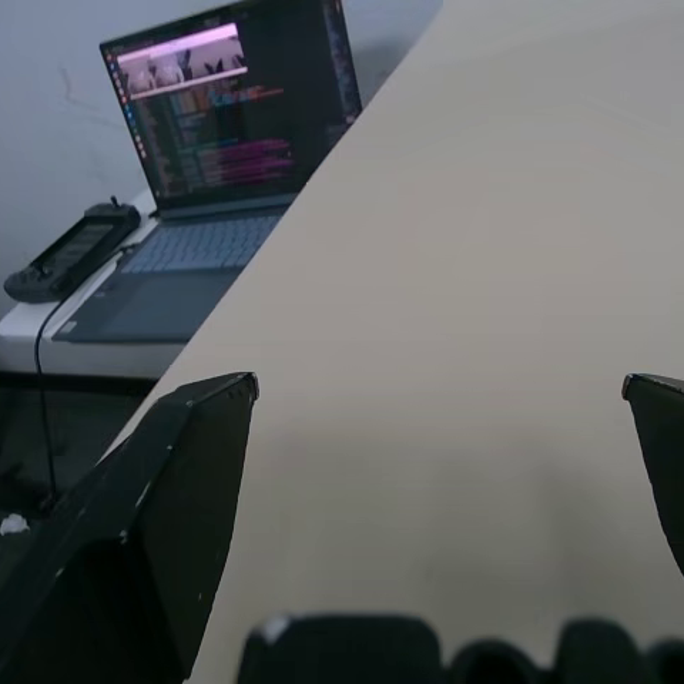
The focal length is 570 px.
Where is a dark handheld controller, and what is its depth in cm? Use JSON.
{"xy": [77, 251], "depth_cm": 80.5}
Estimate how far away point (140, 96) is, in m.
0.800
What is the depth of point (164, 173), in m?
0.844
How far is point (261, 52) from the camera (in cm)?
74.1
